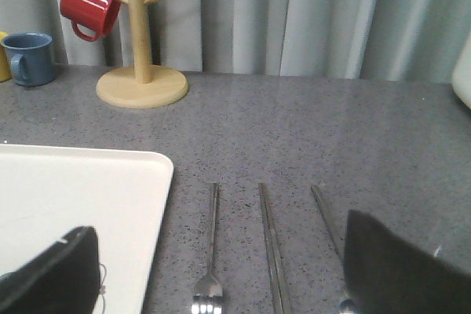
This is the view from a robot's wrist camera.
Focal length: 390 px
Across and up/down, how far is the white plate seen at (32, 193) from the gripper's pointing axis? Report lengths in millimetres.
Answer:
left: 205 millimetres and down: 125 millimetres
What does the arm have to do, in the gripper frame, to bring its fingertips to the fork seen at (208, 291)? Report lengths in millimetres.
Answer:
left: 12 millimetres, down: 159 millimetres and forward: 165 millimetres
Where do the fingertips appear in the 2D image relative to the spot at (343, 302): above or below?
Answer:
above
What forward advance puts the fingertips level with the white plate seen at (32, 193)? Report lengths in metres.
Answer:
0.276 metres
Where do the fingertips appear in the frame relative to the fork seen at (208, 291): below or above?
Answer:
above
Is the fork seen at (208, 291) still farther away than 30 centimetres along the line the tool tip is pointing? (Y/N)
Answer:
N
